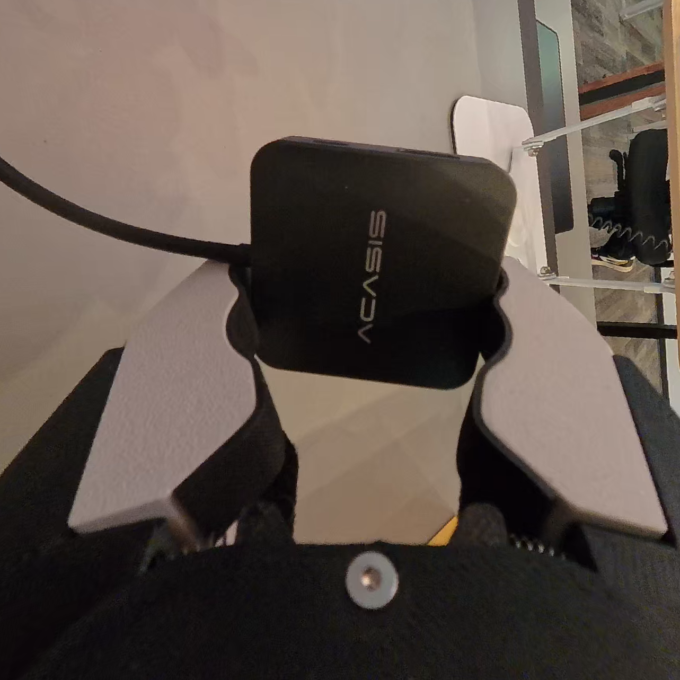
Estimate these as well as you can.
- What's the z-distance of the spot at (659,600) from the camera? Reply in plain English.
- The depth of the spot at (659,600) is 5.3 centimeters.
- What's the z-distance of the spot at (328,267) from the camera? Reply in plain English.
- The depth of the spot at (328,267) is 10.3 centimeters.
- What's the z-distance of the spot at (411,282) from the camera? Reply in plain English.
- The depth of the spot at (411,282) is 10.2 centimeters.
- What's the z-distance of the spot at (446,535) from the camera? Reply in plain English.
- The depth of the spot at (446,535) is 36.2 centimeters.
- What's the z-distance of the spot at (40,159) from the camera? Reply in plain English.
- The depth of the spot at (40,159) is 16.5 centimeters.
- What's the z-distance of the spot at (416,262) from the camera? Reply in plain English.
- The depth of the spot at (416,262) is 9.9 centimeters.
